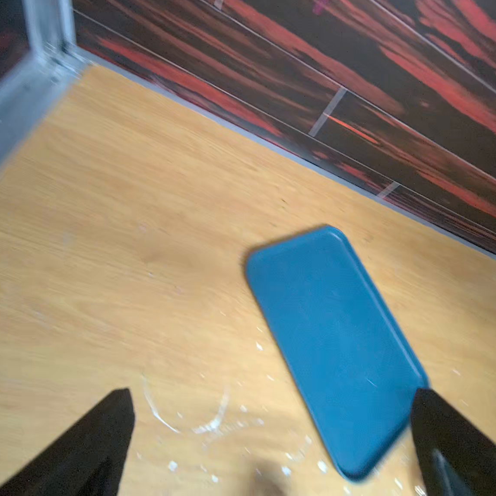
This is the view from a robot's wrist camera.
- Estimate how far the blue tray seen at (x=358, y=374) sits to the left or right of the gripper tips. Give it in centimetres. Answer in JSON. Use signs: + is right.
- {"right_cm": 13.6}
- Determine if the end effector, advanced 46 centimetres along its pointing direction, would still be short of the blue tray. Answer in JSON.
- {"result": false}
